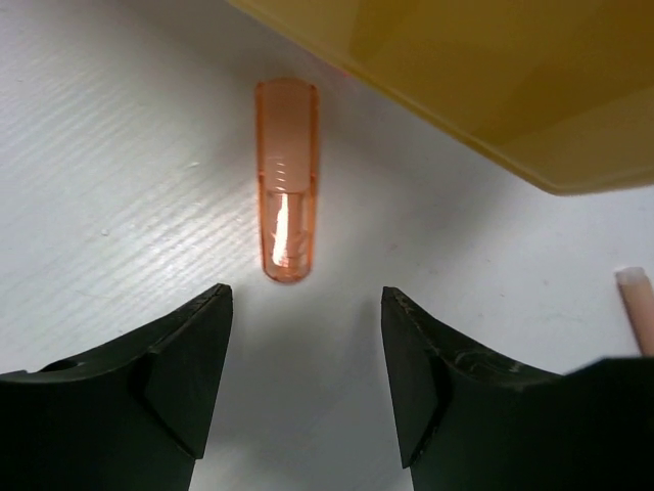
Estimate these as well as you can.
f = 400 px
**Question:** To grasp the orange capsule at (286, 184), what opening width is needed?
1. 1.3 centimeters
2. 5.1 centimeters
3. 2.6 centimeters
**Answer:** 3.

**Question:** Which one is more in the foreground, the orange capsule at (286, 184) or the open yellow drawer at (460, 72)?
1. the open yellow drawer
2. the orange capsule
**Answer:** 1.

